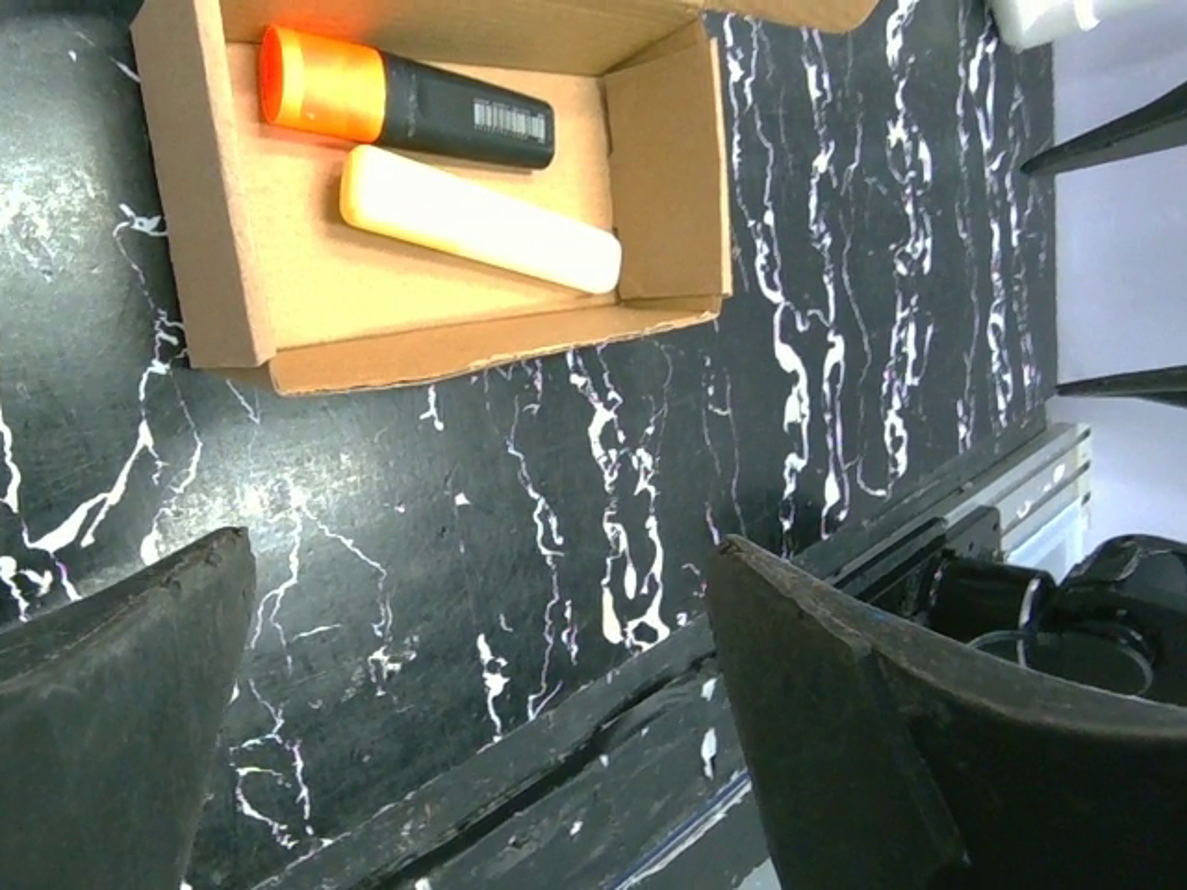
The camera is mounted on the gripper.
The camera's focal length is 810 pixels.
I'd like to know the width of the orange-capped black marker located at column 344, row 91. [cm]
2.7

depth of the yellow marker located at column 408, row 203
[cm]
24.4

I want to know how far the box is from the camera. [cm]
24.8

